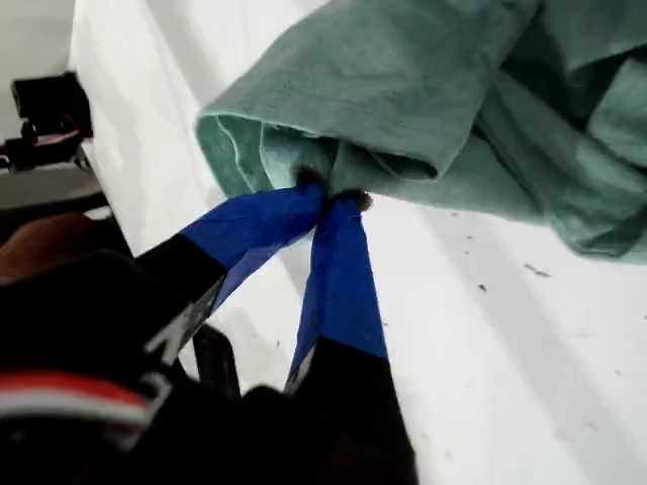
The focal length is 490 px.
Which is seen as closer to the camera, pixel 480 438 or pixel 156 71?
pixel 480 438

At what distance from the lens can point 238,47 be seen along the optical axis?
1.245ft

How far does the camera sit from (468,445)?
318mm

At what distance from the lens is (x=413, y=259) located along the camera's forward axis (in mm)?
298

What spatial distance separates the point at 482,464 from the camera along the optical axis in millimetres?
313

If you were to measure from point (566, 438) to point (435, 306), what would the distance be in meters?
0.094

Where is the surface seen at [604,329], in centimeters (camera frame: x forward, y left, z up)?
(22.1, -12.5, -3.9)

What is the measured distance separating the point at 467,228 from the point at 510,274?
0.031 meters

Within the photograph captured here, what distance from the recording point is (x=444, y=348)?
304mm

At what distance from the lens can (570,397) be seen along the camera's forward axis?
247 mm

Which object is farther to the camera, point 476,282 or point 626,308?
point 476,282

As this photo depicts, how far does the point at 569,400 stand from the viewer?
247mm

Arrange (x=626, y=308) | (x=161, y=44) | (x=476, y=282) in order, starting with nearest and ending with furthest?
(x=626, y=308) → (x=476, y=282) → (x=161, y=44)

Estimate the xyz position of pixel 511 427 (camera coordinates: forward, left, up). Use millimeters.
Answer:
(284, -108, -106)

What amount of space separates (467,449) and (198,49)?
374 millimetres

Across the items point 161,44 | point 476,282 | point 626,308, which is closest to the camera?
point 626,308

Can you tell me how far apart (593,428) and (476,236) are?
4.25 inches

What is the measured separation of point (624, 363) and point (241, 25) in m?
0.319

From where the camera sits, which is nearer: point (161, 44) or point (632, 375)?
point (632, 375)

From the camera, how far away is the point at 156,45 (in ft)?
1.614

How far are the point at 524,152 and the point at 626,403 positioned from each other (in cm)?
12.9

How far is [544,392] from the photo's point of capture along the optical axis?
0.258 m

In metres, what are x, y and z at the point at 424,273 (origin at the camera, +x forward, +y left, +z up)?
(0.296, -0.062, -0.018)
